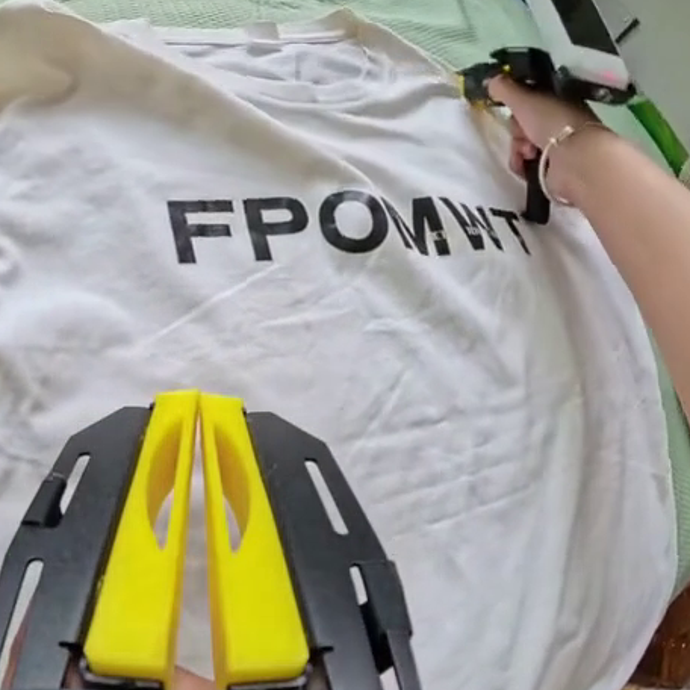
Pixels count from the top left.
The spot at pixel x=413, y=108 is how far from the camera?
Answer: 39.8 cm.
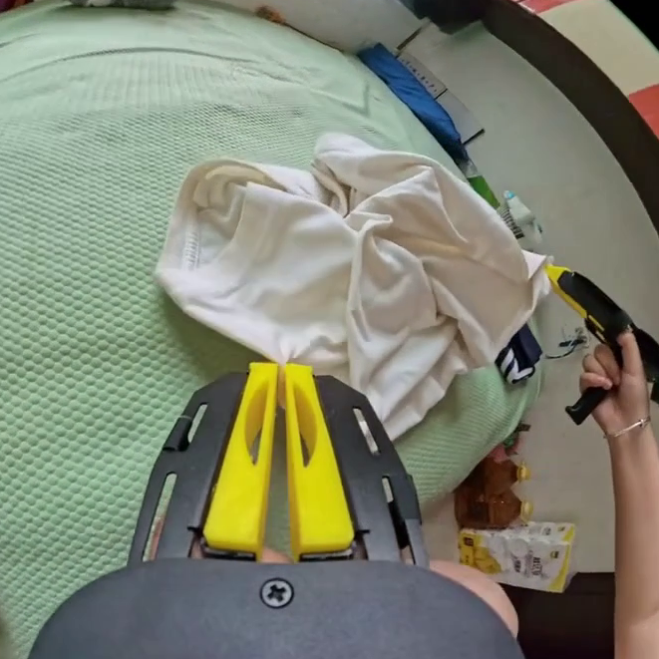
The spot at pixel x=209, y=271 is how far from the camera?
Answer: 21.4 cm.
